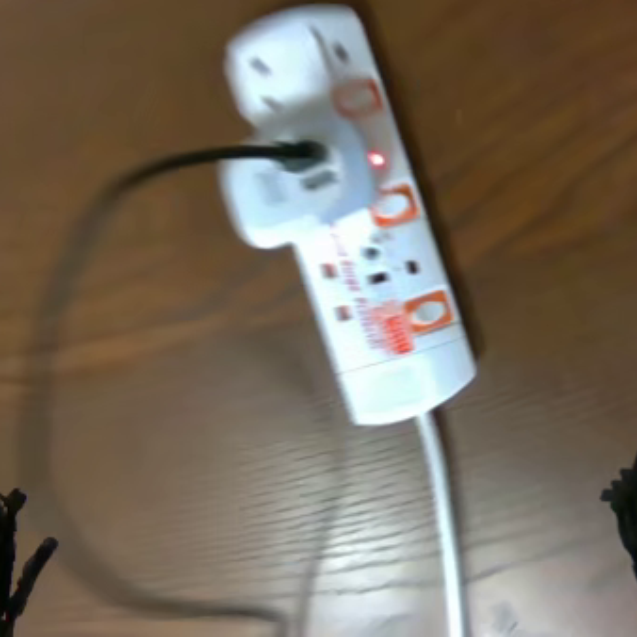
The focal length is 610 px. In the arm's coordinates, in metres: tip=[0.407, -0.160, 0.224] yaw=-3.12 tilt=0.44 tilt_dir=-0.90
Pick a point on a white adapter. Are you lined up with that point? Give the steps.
White adapter: pixel (347, 213)
Where the gripper would land: (416, 332)
Gap right in the picture ≈ -0.030 m
Gap up in the picture ≈ 0.057 m
Picture right, in the arm's axes = (cos(yaw), sin(yaw)) = (cos(-3.12), sin(-3.12)) = (-1.000, -0.022)
Picture up, in the arm's axes = (-sin(yaw), cos(yaw)) = (0.022, -1.000)
Move = gap right · picture right + gap up · picture up = -0.030 · (-1.000, -0.022) + 0.057 · (0.022, -1.000) = (0.031, -0.056) m
New position = tip + move = (0.407, -0.160) + (0.031, -0.056) = (0.438, -0.216) m
Length of the move = √(0.031² + (-0.056)²) = 0.064 m
Lined up (within 0.02 m)? 0.064 ≥ 0.02, so no
